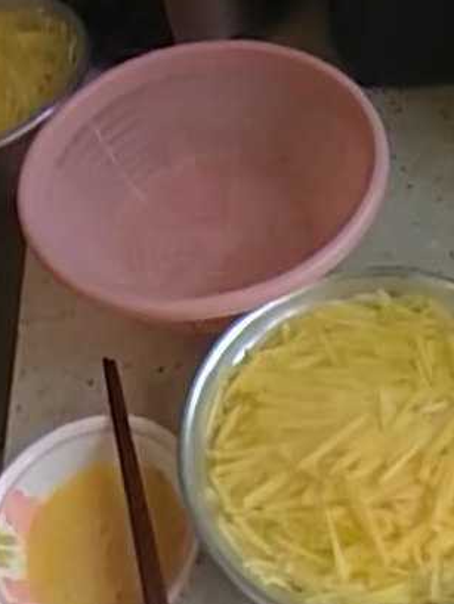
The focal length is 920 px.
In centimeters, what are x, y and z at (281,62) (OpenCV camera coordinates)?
(4.7, -20.7, 77.6)

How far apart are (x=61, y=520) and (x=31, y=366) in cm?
15.3

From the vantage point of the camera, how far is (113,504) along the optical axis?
666 millimetres

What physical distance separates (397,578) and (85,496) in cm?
22.7

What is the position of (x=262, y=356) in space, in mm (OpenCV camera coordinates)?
(26, 38, 667)

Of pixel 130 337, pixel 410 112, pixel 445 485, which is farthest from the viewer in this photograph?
pixel 410 112

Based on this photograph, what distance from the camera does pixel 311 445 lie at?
0.620m

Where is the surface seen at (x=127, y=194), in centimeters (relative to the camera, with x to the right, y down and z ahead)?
(-8.9, -9.9, 84.2)

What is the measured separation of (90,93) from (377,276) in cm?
29.9

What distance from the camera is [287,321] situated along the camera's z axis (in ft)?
2.218

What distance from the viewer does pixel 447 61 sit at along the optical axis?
0.924 meters

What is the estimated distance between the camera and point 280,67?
2.548ft

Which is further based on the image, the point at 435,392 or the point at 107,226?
the point at 107,226

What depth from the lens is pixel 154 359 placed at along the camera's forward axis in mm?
763

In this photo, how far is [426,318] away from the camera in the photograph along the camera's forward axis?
666 millimetres

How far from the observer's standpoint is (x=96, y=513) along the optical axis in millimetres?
666

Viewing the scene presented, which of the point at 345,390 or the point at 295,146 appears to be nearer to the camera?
the point at 345,390

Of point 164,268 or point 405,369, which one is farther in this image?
point 164,268

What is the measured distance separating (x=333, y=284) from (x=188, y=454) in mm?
162

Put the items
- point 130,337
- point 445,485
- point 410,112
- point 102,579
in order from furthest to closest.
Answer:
point 410,112 > point 130,337 > point 102,579 > point 445,485

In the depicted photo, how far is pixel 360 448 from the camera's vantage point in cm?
61.0

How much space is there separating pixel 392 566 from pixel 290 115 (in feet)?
1.332

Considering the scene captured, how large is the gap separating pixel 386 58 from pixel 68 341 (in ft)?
1.464
